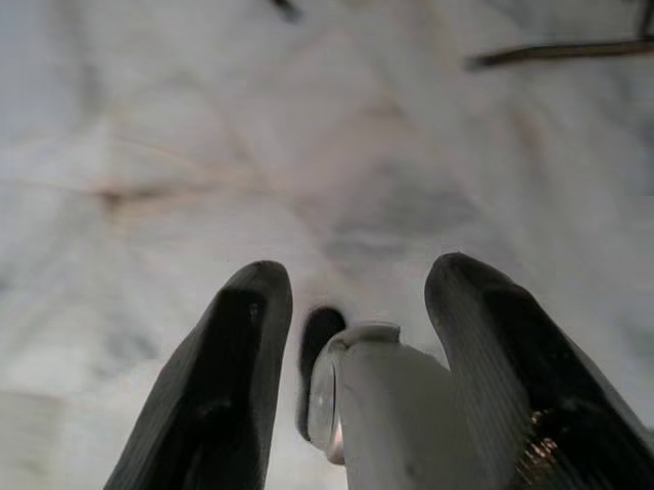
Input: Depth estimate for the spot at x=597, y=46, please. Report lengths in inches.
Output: I'd say 26.7 inches.
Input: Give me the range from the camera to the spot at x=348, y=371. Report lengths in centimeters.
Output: Estimated at 24.7 centimeters.
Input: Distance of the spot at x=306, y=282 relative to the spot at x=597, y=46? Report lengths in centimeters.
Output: It comes to 61.6 centimeters.
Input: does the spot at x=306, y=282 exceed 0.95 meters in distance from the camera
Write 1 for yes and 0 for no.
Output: 0
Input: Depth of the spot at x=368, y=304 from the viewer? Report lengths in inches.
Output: I'd say 26.0 inches.
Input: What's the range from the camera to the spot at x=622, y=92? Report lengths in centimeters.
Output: It's 82.9 centimeters away.
